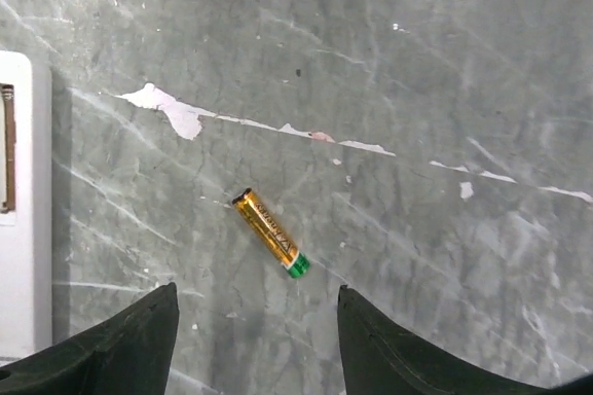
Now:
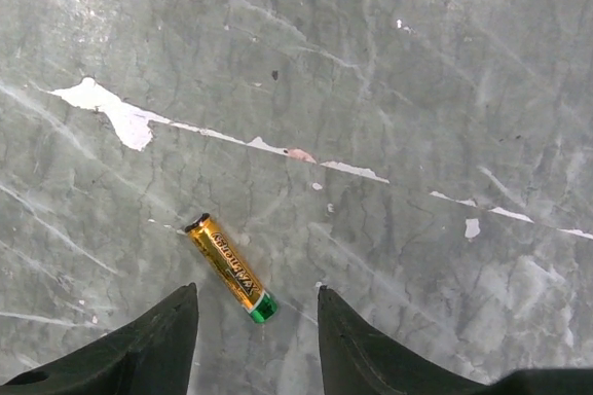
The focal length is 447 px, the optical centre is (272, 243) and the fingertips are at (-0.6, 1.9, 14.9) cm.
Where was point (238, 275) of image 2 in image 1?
[277, 237]
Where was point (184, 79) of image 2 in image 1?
[226, 80]
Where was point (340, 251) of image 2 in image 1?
[359, 215]
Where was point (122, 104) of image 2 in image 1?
[177, 103]
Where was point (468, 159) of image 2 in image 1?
[458, 133]
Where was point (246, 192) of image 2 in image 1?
[279, 170]
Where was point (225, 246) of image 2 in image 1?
[266, 213]
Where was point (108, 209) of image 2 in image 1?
[167, 190]
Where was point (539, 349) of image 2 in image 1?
[530, 291]
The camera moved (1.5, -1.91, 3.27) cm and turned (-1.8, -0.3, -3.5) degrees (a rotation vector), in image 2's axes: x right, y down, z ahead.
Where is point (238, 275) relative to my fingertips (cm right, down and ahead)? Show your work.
Same point in image 1: (277, 237)
Lens distortion: small
With the camera's turn undone = (277, 237) rotated by (1.8, 0.3, 3.5) degrees = (280, 223)
Disparity in y = 223 - 275 = -52 px
Pixels from centre = 223 - 243 = -20 px
Depth = (focal length * move down - pixels from centre * move ahead) / disparity = (447 * (-1.91) - (-20) * 3.27) / (-52) = (-853.77 - (-65.4)) / (-52) = -788.37 / (-52) = 15.2 cm
Right of the camera = (x - centre x) * depth / focal length = (238 - 272) * 15.2 / 447 = -1.2 cm
Down from the camera = (y - centre y) * depth / focal length = (275 - 243) * 15.2 / 447 = 1.1 cm
From the fingertips = (right, down, depth) - fingertips = (-1.2, 1.1, 15.2) - (-0.6, 1.9, 14.9) = (-0.6, -0.8, 0.3) cm
Between the fingers? maybe
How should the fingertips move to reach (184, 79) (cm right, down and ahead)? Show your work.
Same point in image 1: (226, 80)
Lens distortion: small
With the camera's turn undone = (226, 80) rotated by (1.8, 0.3, 3.5) degrees = (238, 62)
Disparity in x = 238 - 184 = 54 px
Pixels from centre = 238 - 272 = -34 px
Depth = (focal length * move right - pixels from centre * move ahead) / disparity = (447 * 1.5 - (-34) * 3.27) / 54 = (670.5 - (-111.18)) / 54 = 781.68 / 54 = 14.5 cm
Right of the camera = (x - centre x) * depth / focal length = (184 - 272) * 14.5 / 447 = -2.9 cm
Down from the camera = (y - centre y) * depth / focal length = (79 - 243) * 14.5 / 447 = -5.3 cm
From the fingertips = (right, down, depth) - fingertips = (-2.9, -5.3, 14.5) - (-0.6, 1.9, 14.9) = (-2.3, -7.2, -0.4) cm
Between the fingers? no
